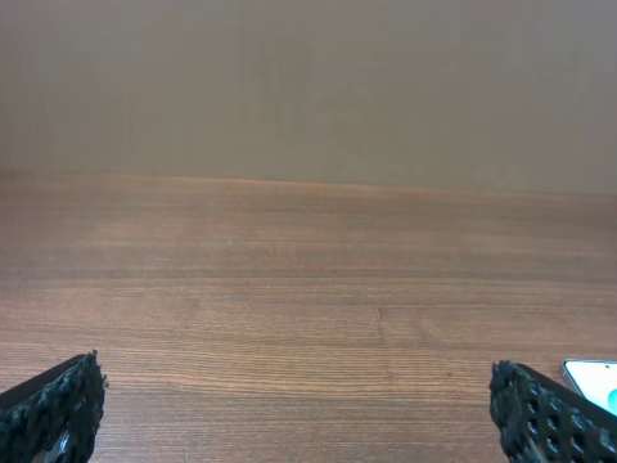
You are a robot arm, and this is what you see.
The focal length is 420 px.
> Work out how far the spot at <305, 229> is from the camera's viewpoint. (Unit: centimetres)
50.7 cm
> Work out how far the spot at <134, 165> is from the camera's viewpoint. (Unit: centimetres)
61.8 cm
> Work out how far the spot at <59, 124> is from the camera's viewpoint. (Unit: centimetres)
58.6 cm
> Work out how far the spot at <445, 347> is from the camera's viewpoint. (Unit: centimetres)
34.6 cm
